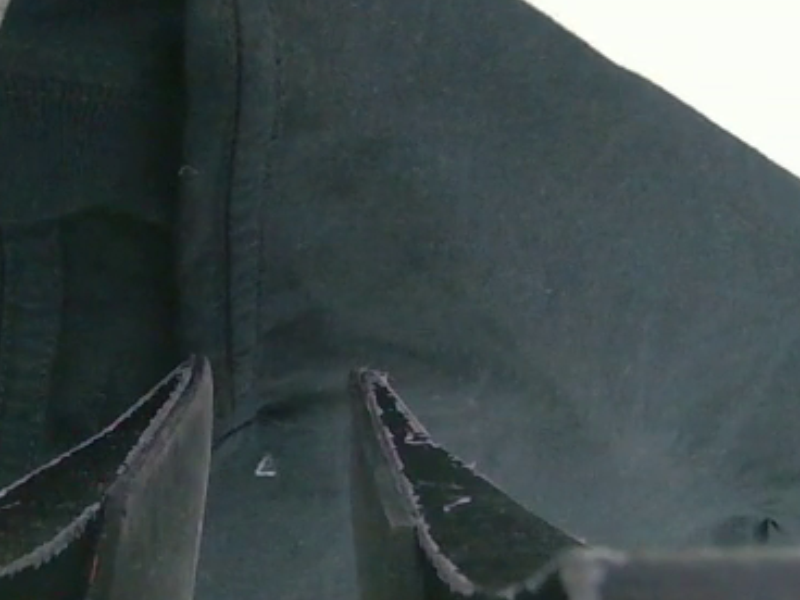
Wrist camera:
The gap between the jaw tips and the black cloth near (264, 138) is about 43 mm.
